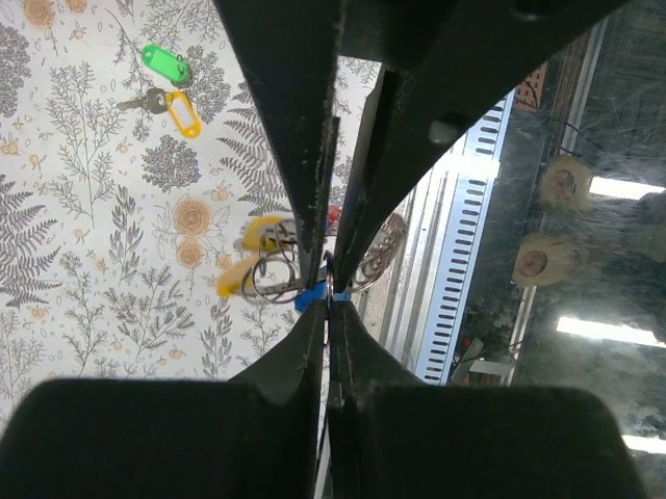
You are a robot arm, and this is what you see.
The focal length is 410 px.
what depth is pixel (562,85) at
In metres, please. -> 0.416 metres
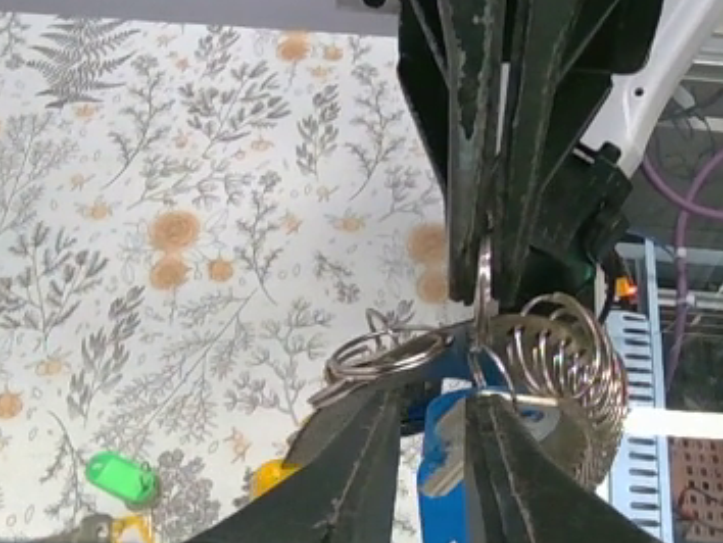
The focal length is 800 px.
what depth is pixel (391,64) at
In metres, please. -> 0.741 metres
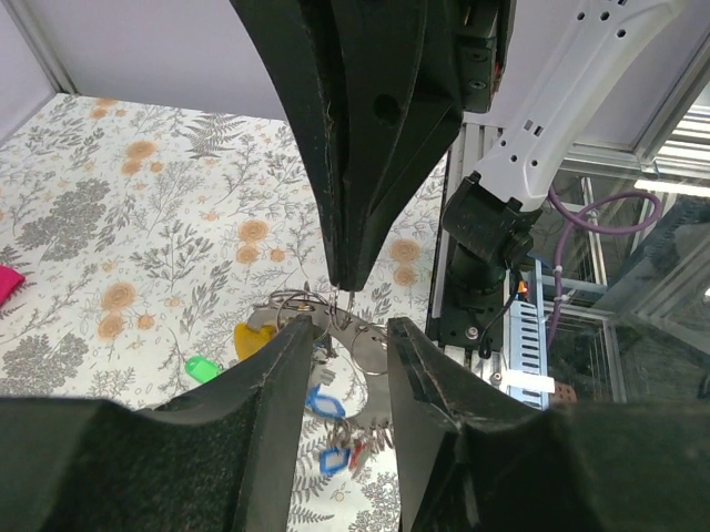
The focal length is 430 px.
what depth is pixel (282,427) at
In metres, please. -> 0.094 metres
